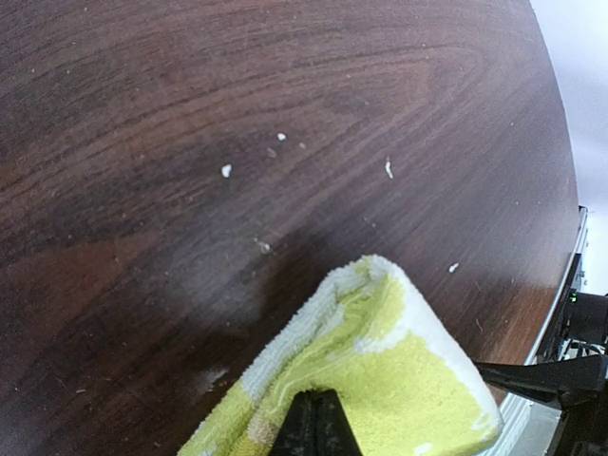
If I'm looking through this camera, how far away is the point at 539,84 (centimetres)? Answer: Roughly 25.1 cm.
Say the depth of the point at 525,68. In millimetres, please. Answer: Somewhere near 228 mm.
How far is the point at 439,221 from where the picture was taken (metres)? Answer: Its depth is about 0.146 m.
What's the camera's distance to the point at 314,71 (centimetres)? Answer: Depth: 10.3 cm.
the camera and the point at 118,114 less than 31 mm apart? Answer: no
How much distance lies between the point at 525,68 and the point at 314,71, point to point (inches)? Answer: It's about 10.2 in.
